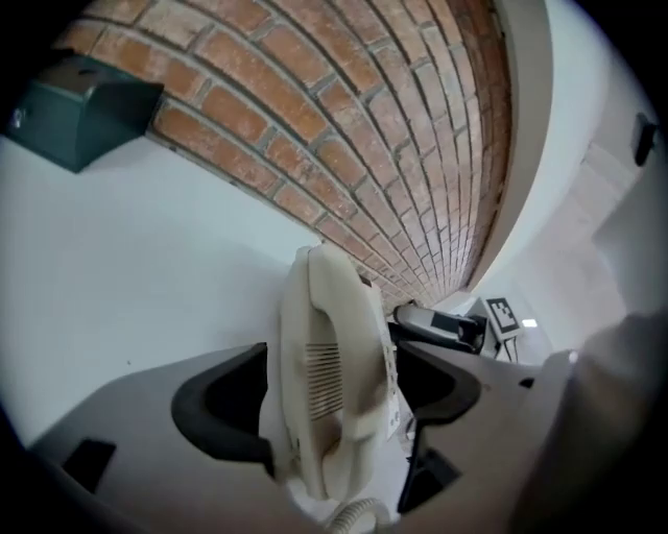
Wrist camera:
Work out how far the spot at (218, 334) is from the camera's viewpoint.
6 inches

Let me know the depth of the spot at (190, 295).
6 inches

How far away from the viewer does the spot at (412, 137) sit?
10 inches

